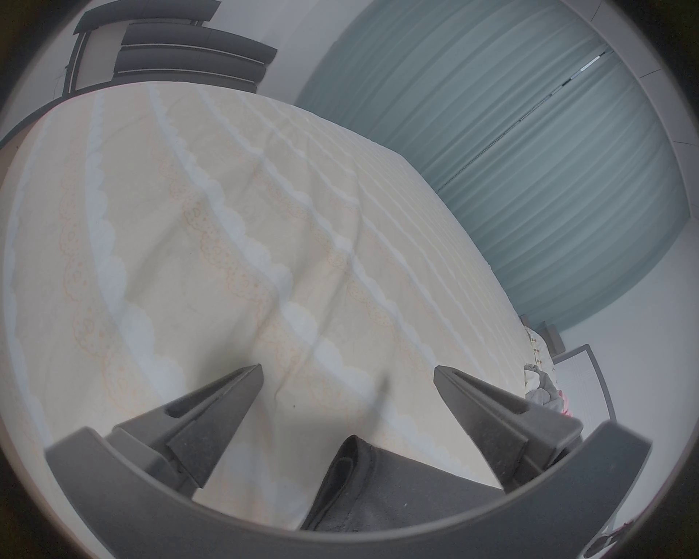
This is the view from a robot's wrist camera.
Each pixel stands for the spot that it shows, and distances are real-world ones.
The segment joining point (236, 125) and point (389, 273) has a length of 24.8 cm.
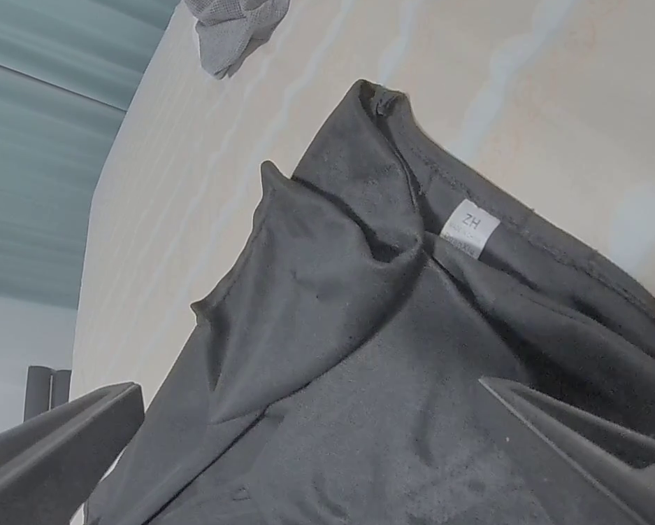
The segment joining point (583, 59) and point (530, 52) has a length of 2.3 cm.
